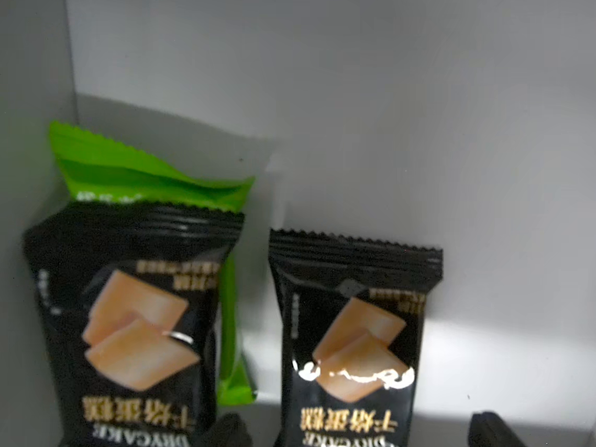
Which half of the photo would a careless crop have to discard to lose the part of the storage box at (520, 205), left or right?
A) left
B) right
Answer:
B) right
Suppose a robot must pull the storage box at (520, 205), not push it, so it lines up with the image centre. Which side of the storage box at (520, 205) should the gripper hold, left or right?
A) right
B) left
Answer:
B) left
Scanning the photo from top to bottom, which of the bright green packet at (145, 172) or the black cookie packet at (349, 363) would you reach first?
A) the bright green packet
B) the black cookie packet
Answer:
A) the bright green packet
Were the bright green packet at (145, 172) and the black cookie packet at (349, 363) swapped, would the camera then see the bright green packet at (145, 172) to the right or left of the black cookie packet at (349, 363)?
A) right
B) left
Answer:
A) right
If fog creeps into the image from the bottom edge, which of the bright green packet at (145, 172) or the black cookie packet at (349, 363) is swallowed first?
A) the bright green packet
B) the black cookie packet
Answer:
B) the black cookie packet
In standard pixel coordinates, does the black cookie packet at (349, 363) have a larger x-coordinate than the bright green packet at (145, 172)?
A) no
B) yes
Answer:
B) yes
